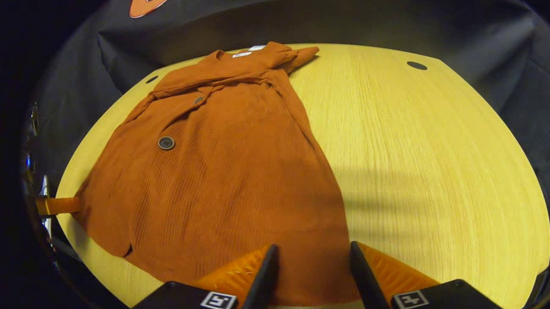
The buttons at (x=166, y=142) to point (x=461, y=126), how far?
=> approx. 430 mm
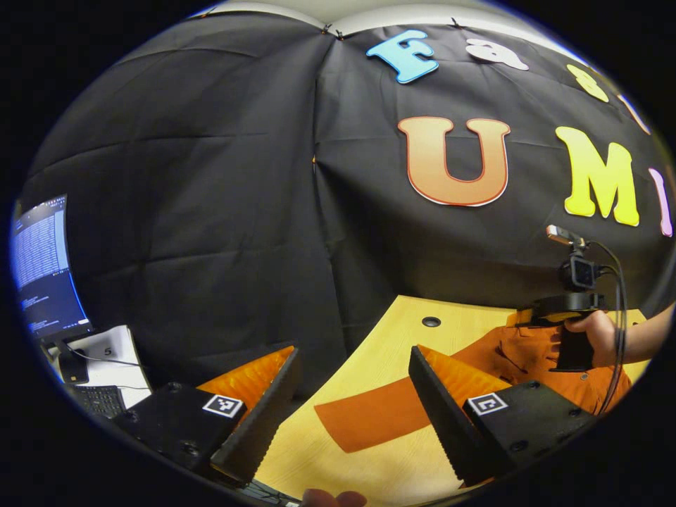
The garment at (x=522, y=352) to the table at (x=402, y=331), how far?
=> approx. 319 mm
